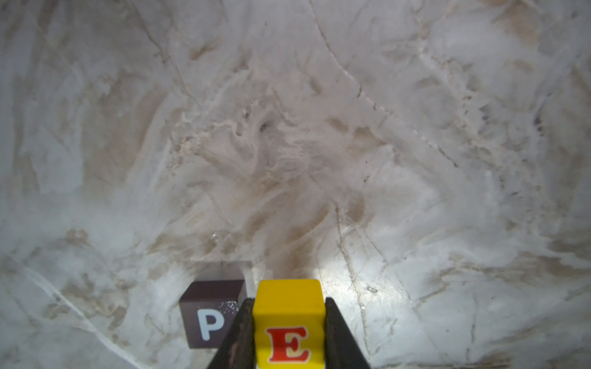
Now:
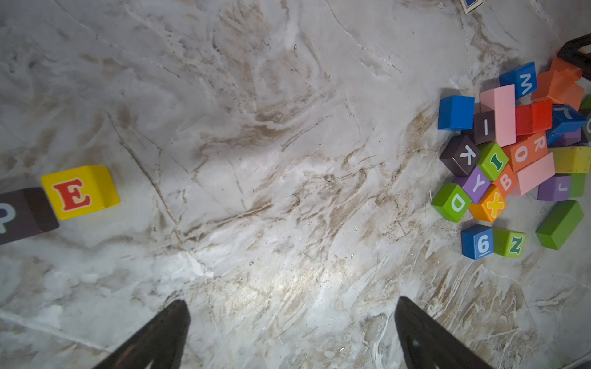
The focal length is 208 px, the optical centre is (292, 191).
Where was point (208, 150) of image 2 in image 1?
[451, 277]
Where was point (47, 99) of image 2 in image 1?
[270, 176]
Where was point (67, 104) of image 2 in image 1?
[291, 185]
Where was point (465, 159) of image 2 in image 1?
out of view
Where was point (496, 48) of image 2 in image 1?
out of view
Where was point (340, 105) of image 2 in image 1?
out of view
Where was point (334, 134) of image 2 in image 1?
out of view
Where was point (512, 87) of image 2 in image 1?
out of view
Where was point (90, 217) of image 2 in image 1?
hidden
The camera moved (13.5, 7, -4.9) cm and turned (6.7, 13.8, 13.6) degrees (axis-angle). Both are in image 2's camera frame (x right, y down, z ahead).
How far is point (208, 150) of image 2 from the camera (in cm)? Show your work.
In image 1: (451, 277)
Lens distortion: small, but non-square pixels can throw off triangulation
Estimated depth ≈ 17.2 cm
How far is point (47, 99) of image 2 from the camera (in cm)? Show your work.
In image 1: (270, 176)
Lens distortion: small
Corrected for the turn = (270, 176) rotated by (-6.7, -13.8, -13.6) degrees = (217, 212)
Disparity in x = 217 - 47 = 170 px
Pixels from centre = 217 - 292 = -75 px
Depth = (focal length · move right - pixels from centre · move ahead) / disparity = (208 · 13.5 - (-75) · (-4.9)) / 170 = (2808 - 367.5) / 170 = 2440.5 / 170 = 14.4 cm
